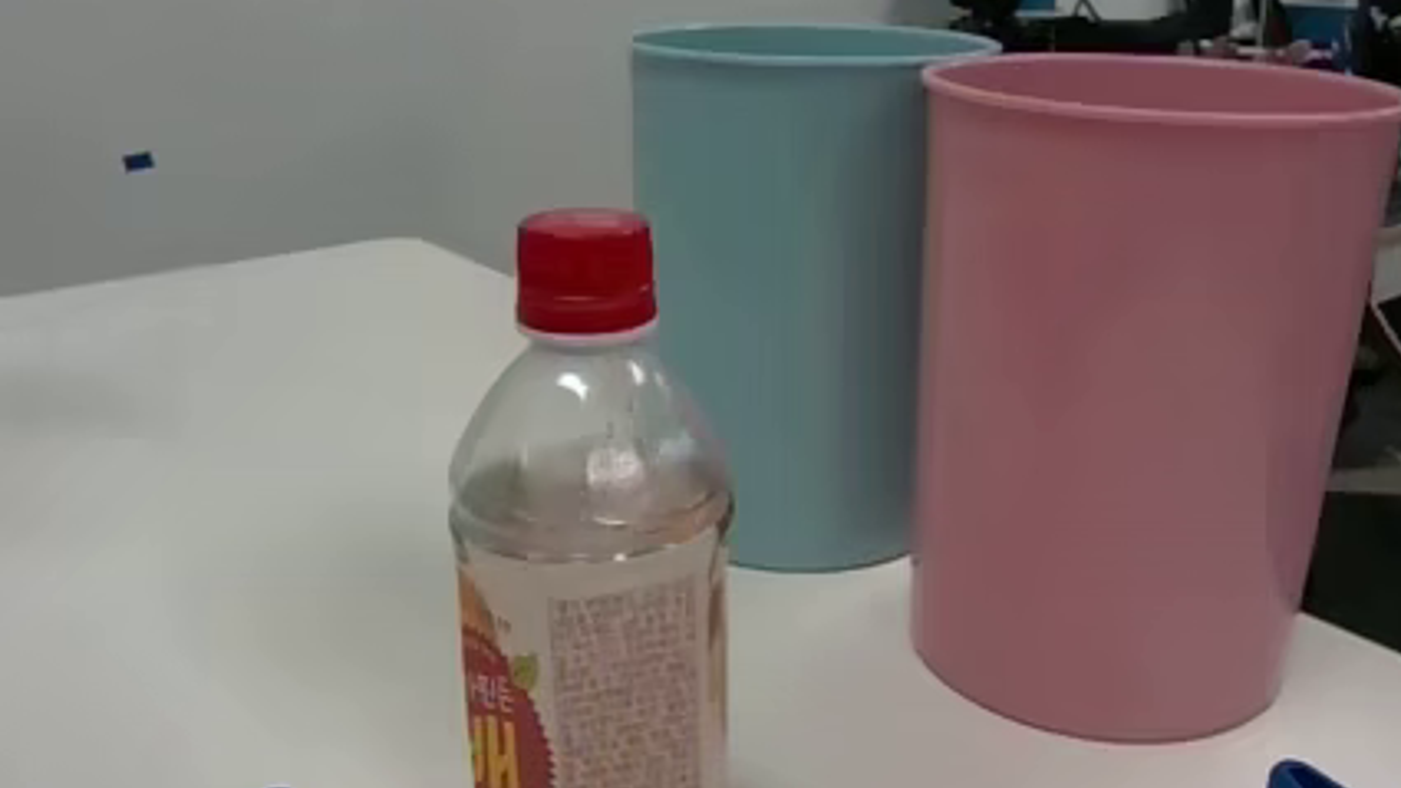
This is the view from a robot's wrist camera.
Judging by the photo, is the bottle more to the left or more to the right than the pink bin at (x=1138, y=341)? left
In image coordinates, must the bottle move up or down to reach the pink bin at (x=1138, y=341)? up
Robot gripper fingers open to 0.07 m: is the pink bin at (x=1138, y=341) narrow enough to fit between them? no
